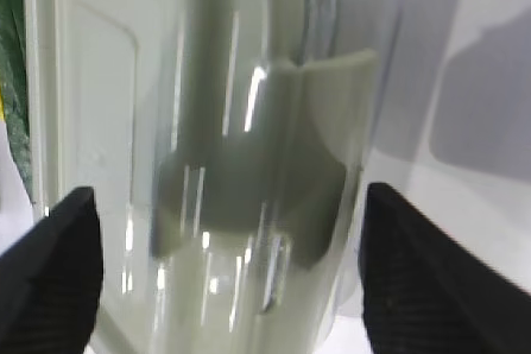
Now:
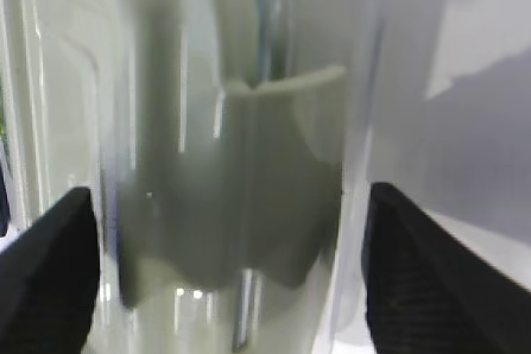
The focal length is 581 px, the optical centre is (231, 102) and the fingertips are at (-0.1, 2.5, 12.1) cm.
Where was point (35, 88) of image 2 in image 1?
[63, 66]
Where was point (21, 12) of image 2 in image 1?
out of view
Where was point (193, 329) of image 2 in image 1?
[221, 290]
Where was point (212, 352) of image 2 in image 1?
[239, 311]
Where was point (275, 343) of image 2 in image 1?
[293, 307]
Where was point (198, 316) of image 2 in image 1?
[228, 278]
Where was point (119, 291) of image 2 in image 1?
[148, 259]
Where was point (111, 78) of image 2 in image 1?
[156, 56]
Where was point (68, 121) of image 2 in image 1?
[99, 98]
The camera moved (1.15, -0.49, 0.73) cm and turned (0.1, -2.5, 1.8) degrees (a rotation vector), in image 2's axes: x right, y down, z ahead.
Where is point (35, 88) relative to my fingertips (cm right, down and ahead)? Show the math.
In image 1: (63, 66)
Lens distortion: small
Without the rotation = (63, 66) rotated by (-0.1, 2.5, -1.8) degrees = (89, 72)
Parallax in x = 89 - 35 = 54 px
Pixels from centre = 89 - 231 = -142 px
Depth = (focal length * move right - pixels from centre * move ahead) / parallax = (581 * 1.15 - (-142) * 0.73) / 54 = (668.15 - (-103.66)) / 54 = 771.81 / 54 = 14.3 cm
Right of the camera = (x - centre x) * depth / focal length = (35 - 231) * 14.3 / 581 = -4.8 cm
Down from the camera = (y - centre y) * depth / focal length = (88 - 102) * 14.3 / 581 = -0.3 cm
From the fingertips = (right, down, depth) - fingertips = (-4.8, -0.3, 14.3) - (-0.1, 2.5, 12.1) = (-4.7, -2.8, 2.2) cm
Between the fingers? no
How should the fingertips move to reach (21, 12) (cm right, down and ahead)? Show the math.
In image 1: out of view, so can't triangulate
Depth ≈ 13.8 cm
Right of the camera = (x - centre x) * depth / focal length = (21 - 231) * 13.8 / 581 = -5.0 cm
Down from the camera = (y - centre y) * depth / focal length = (12 - 102) * 13.8 / 581 = -2.1 cm
From the fingertips = (right, down, depth) - fingertips = (-5.0, -2.1, 13.8) - (-0.1, 2.5, 12.1) = (-4.9, -4.6, 1.7) cm
Between the fingers? no
